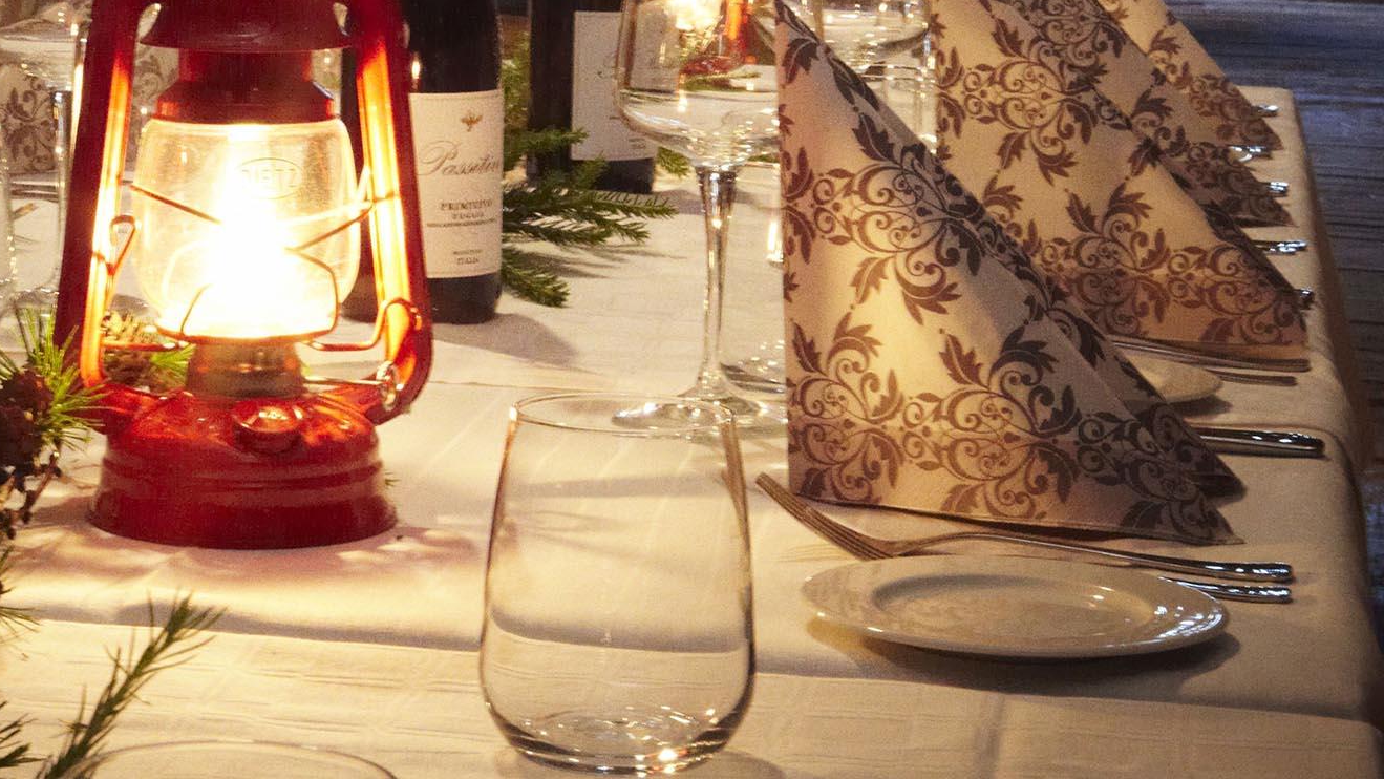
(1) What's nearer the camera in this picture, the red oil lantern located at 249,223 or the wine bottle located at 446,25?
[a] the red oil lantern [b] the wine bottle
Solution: [a]
